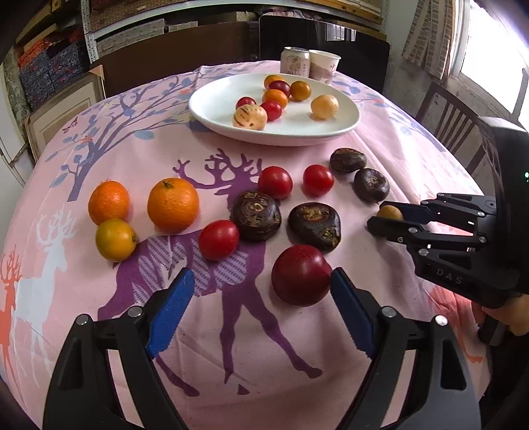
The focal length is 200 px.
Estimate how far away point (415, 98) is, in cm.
95.9
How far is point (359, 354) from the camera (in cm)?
11.0
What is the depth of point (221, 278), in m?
0.145
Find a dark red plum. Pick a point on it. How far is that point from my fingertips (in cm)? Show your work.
Where the fingertips would meet: pixel (261, 271), depth ≈ 13.1 cm
Dark red plum: pixel (301, 275), depth ≈ 11.1 cm
Ahead = object depth - fingertip depth = 11.1 - 13.1 = -2.0 cm
Right of the fingertips ≈ 2.3 cm
Down from the fingertips ≈ -0.2 cm
Total distance = √(ahead² + right² + down²) = √((-2.0)² + 2.3² + (-0.2)²) = 3.1 cm
